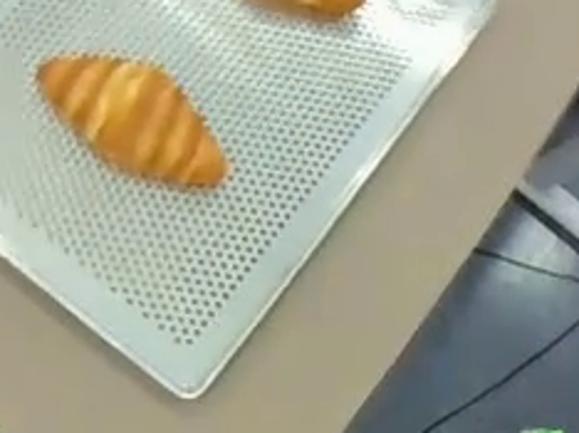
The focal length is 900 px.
Were the croissant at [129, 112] and the perforated tray at [164, 268] placed side by side, the wider one would be the perforated tray.
Seen from the camera, the offset of the croissant at [129, 112] from the perforated tray at [164, 268] is 21 millimetres to the left, 106 millimetres up and 25 millimetres back.
